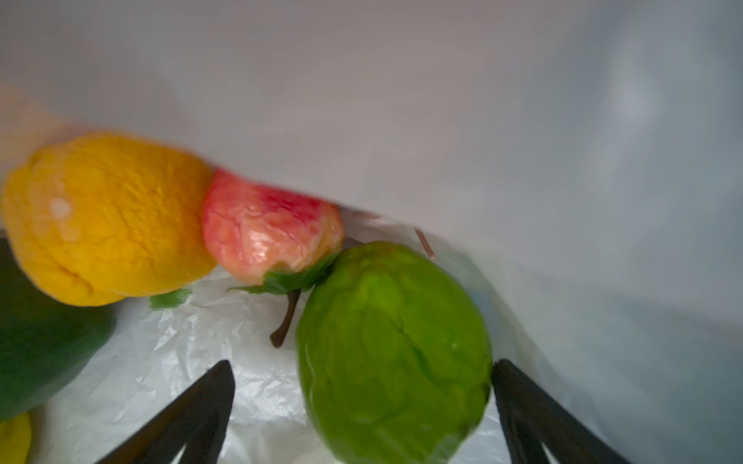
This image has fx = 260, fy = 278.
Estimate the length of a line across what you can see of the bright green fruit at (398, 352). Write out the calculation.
True span ≈ 7.1 cm
Opposite edges: (297, 352), (492, 352)
Apparent span = 492 - 297 = 195 px
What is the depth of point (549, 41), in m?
0.162
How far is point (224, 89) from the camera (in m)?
0.145
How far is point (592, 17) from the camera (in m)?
0.165
